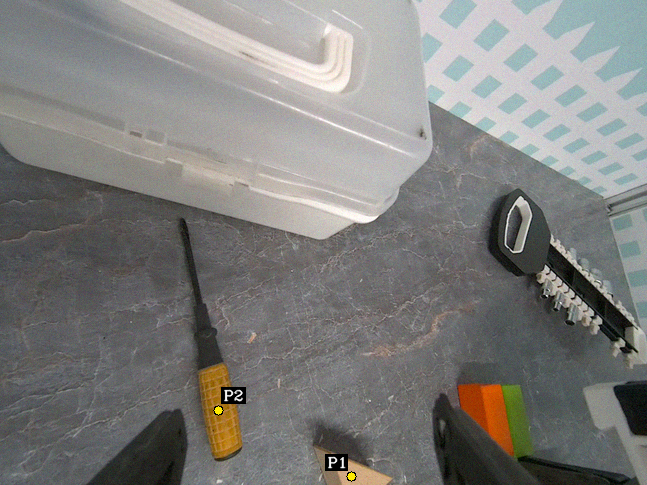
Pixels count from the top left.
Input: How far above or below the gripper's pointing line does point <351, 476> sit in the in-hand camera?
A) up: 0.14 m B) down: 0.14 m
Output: B
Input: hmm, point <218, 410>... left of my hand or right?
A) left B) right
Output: A
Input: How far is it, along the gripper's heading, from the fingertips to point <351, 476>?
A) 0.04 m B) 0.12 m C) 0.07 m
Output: C
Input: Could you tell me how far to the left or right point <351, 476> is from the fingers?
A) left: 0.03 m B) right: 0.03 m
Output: B
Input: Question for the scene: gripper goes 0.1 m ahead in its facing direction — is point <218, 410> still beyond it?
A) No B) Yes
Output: A
